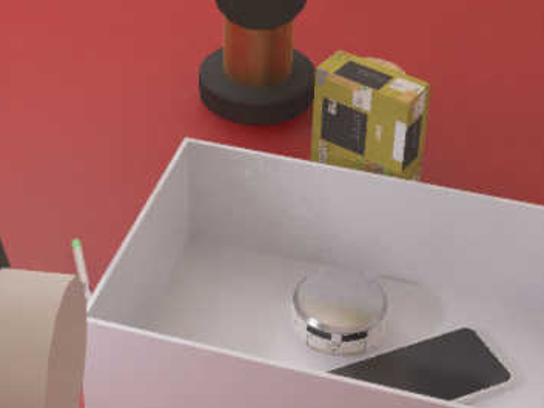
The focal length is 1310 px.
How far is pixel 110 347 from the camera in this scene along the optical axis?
1043 millimetres

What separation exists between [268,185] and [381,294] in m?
0.147

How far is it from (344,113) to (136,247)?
0.776 feet

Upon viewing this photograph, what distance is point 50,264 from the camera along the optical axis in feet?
4.155

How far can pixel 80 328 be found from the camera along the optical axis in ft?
2.502

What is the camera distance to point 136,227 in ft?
3.695

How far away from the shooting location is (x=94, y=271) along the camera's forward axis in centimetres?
126.0

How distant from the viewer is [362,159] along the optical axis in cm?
123.5

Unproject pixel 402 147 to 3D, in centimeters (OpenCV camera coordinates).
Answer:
(11.9, -5.2, 119.8)

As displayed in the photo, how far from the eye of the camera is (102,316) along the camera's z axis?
1080 millimetres

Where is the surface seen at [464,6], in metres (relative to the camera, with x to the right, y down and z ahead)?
(0.246, -0.252, 1.680)

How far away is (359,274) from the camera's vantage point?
121.1cm
